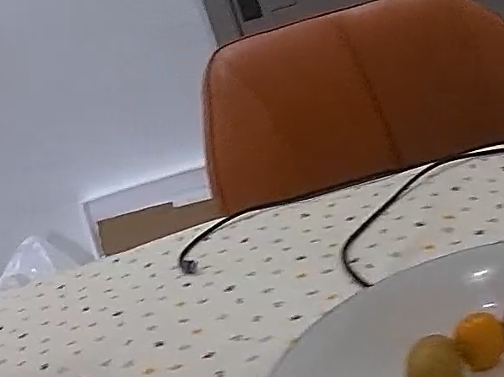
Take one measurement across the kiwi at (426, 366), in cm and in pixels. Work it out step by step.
True size ≈ 2.4 cm
Opposite edges: (405, 366), (463, 366)
Size in the image = 463 − 405 = 58 px
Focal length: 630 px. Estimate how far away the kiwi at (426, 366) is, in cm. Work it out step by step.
Distance from the camera = focal length × true size / size in the image = 630 × 2.4 / 58 = 26.1 cm
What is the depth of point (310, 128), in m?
0.664
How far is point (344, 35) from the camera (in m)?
0.712
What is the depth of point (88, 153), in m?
1.751
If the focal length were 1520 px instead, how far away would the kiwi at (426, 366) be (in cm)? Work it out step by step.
Distance from the camera = focal length × true size / size in the image = 1520 × 2.4 / 58 = 62.9 cm
